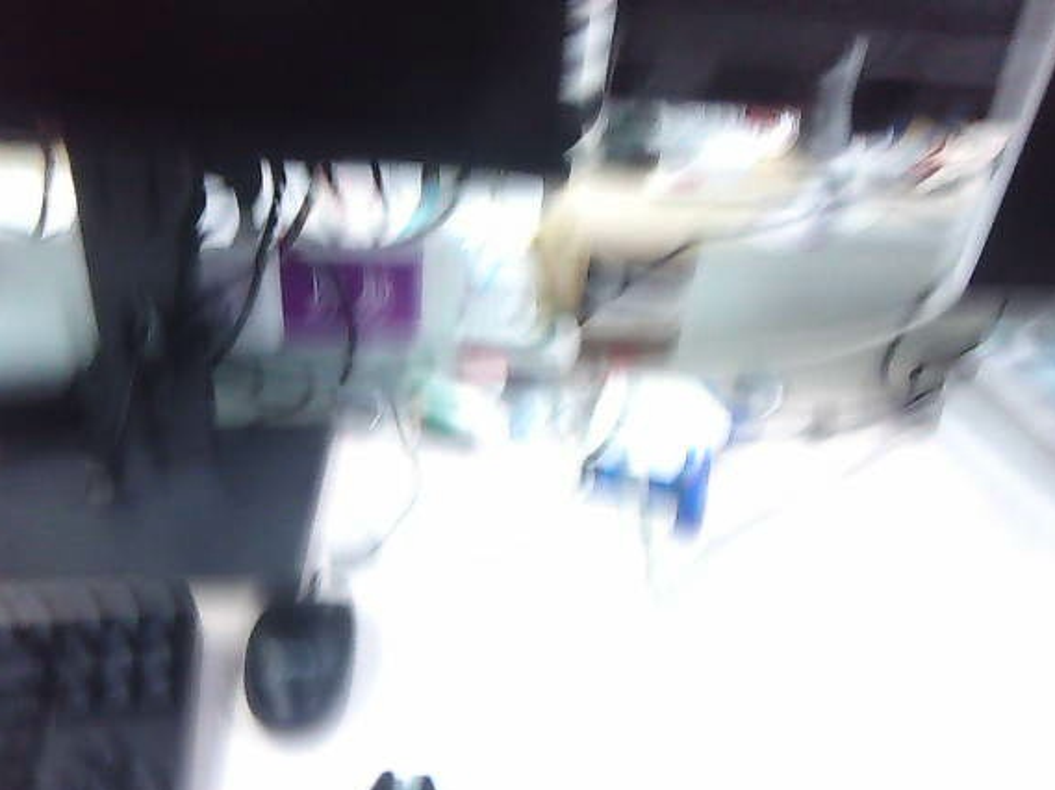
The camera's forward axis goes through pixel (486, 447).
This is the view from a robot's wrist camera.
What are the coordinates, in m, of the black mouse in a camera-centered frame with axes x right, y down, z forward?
(-0.103, 0.109, 0.475)
